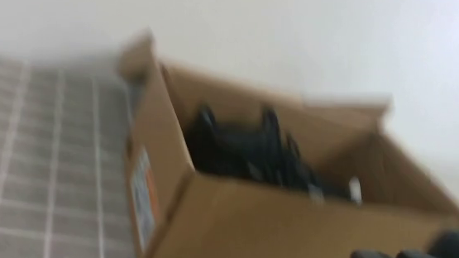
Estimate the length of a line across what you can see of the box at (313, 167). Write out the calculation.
Actual span ≈ 33.5 cm
Opposite edges: (126, 153), (427, 176)
Apparent span = √((427 − 126)² + (176 − 153)²) = 302 px
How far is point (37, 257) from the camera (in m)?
0.423
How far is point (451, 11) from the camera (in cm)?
78.4
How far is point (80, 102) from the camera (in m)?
0.687
